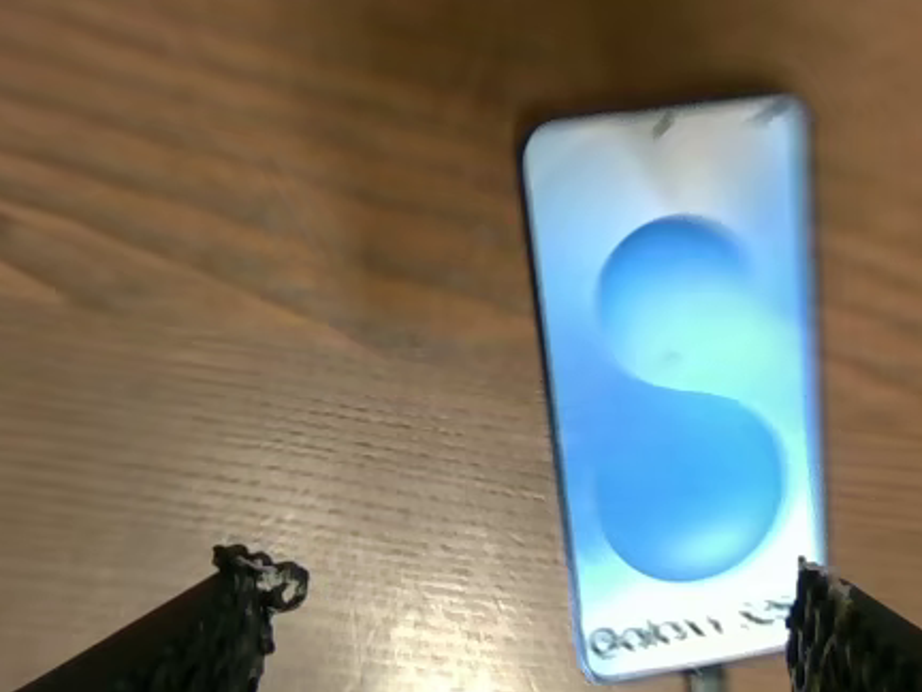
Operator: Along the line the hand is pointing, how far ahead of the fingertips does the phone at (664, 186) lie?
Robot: I'd say 110 millimeters.
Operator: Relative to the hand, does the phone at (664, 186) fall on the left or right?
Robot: The phone at (664, 186)? right.
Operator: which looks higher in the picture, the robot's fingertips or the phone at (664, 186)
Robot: The phone at (664, 186) is higher in the picture.
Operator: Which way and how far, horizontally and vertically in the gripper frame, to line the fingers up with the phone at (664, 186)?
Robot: Go 33 millimeters right and 36 millimeters up.
